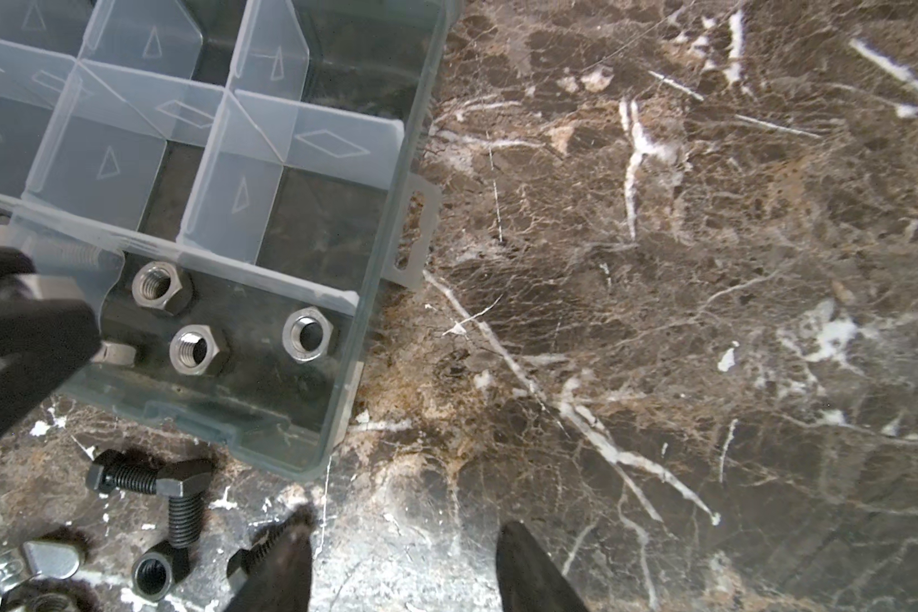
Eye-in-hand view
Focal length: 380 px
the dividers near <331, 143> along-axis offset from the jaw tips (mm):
124
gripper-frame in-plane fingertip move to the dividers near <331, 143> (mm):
left 31, then up 82
